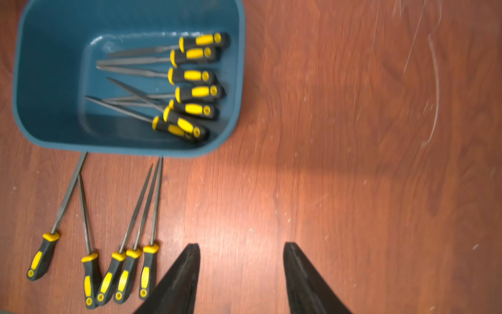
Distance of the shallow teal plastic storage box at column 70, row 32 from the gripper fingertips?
That's about 32.0 centimetres.
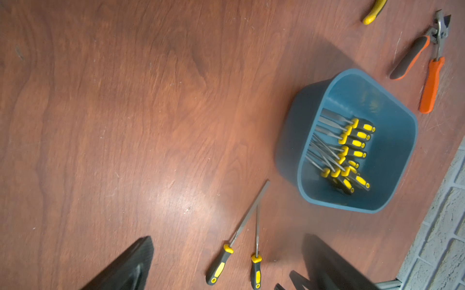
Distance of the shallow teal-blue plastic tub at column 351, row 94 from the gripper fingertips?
That's about 27.8 centimetres.
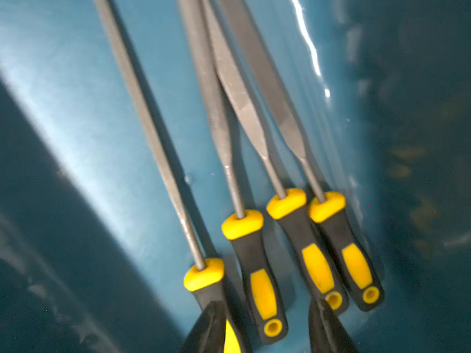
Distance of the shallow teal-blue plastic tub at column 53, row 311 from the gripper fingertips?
That's about 8.9 centimetres.
